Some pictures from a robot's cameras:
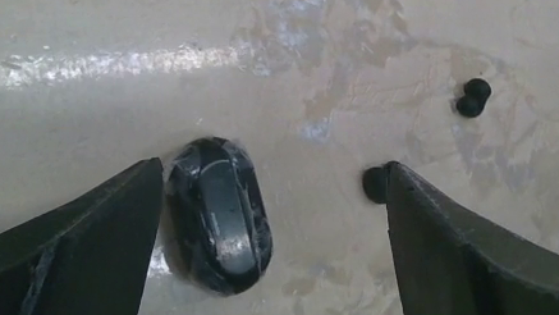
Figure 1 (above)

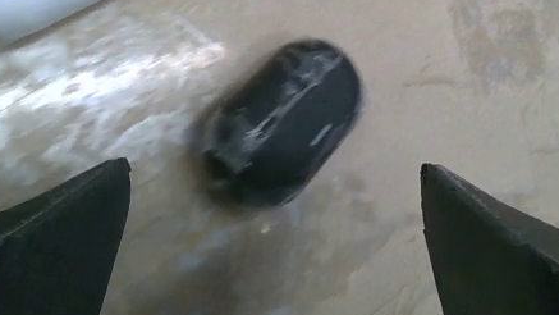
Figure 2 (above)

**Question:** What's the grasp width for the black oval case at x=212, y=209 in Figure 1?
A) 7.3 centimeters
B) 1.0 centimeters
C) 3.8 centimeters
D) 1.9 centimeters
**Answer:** C

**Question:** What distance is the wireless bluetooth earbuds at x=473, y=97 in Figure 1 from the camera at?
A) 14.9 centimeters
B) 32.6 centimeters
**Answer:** B

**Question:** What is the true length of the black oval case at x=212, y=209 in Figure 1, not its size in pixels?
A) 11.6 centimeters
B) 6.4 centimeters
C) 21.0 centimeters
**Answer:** B

